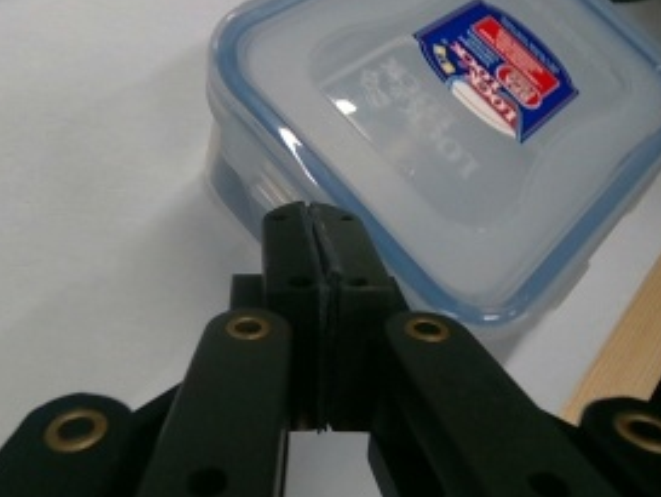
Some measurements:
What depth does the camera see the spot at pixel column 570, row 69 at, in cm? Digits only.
15
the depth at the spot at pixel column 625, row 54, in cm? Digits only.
16
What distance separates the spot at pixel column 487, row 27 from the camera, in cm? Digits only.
14
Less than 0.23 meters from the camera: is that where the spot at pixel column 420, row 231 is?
yes
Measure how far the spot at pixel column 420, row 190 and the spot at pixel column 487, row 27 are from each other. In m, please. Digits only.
0.06
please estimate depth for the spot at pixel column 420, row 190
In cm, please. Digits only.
11
